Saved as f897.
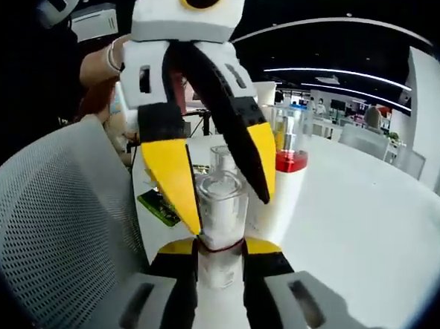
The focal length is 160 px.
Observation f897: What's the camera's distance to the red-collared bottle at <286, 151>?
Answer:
About 4.5 inches.
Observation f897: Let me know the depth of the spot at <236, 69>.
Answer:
About 3.9 inches.
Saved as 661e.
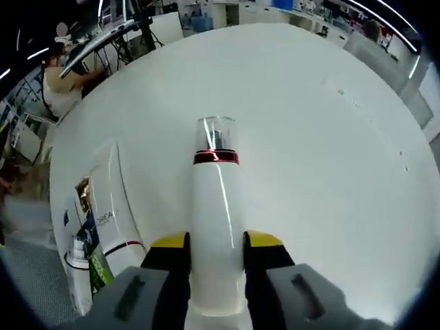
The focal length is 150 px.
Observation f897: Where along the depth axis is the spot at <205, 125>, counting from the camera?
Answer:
About 36.1 inches.
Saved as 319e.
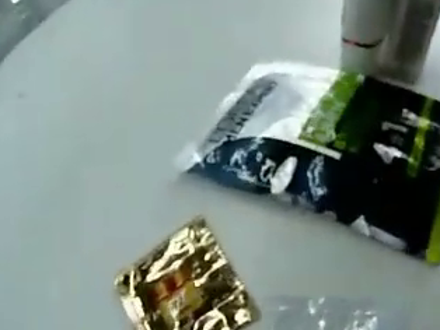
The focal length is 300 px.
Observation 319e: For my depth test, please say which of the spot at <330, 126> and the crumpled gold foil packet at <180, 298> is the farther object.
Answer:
The spot at <330, 126>.
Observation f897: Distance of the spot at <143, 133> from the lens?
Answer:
About 2.5 inches.
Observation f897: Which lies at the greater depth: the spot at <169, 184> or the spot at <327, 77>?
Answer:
The spot at <327, 77>.
